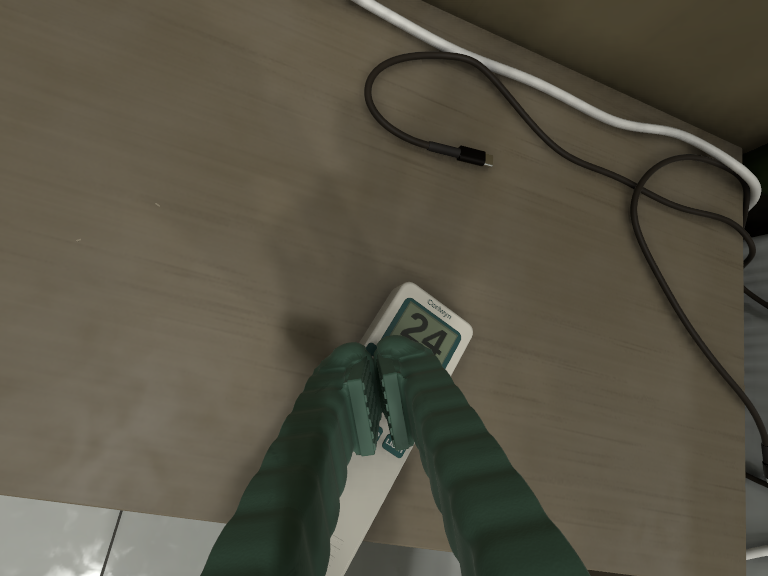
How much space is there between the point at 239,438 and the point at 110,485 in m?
0.060

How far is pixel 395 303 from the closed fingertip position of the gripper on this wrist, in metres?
0.058

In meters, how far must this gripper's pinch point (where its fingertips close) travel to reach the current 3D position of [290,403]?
0.060

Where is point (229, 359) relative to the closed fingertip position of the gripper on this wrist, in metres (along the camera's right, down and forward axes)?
(-0.078, -0.008, 0.028)

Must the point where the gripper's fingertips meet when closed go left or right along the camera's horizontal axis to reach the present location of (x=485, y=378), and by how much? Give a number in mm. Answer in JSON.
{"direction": "right", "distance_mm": 66}

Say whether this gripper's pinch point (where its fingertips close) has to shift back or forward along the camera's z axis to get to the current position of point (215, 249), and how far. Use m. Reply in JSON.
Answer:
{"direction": "forward", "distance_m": 0.037}

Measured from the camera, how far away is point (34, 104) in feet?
0.824

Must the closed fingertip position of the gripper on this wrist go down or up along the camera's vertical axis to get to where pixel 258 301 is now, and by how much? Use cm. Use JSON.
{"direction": "up", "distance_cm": 3.8}

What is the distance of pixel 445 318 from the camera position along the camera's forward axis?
0.282 m

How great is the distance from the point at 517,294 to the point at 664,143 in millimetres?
200

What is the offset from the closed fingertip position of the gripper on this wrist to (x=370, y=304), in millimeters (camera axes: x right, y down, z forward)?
(-5, -35, 60)

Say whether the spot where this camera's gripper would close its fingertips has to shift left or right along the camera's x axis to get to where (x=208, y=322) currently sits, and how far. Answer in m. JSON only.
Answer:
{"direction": "left", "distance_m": 0.089}

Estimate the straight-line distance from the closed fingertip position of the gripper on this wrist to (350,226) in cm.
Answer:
10.6

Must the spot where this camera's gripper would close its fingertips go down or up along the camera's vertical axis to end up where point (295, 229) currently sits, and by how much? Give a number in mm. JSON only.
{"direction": "up", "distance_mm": 79}

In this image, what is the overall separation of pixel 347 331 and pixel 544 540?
199 millimetres

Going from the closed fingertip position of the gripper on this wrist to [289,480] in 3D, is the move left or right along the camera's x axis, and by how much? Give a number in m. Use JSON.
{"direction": "left", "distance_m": 0.022}

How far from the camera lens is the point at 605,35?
0.348 metres

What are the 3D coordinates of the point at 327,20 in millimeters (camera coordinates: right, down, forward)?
(-36, -173, 318)

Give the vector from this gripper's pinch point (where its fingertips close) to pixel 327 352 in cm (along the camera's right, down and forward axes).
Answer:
(-2.9, -0.9, 4.6)

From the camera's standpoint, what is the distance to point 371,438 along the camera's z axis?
195 mm
